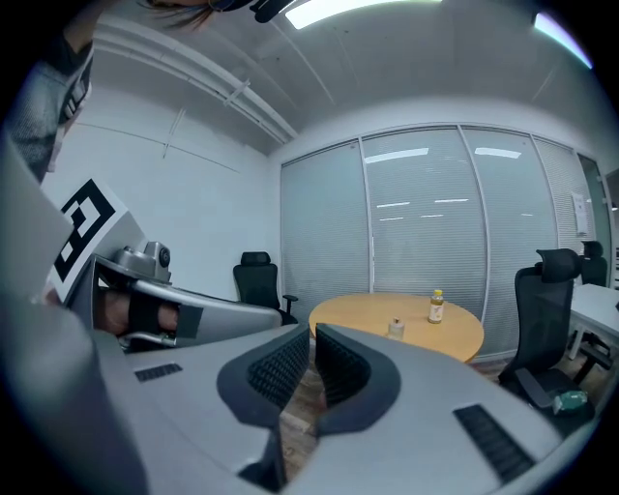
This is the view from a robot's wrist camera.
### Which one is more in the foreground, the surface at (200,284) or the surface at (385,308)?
surface at (385,308)

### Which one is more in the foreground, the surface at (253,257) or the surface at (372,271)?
surface at (372,271)

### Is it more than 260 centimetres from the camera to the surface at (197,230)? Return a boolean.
False

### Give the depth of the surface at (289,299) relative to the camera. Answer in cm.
148.8

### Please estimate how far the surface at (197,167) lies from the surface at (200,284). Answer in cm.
117.5

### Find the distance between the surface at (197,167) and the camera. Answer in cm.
113.2

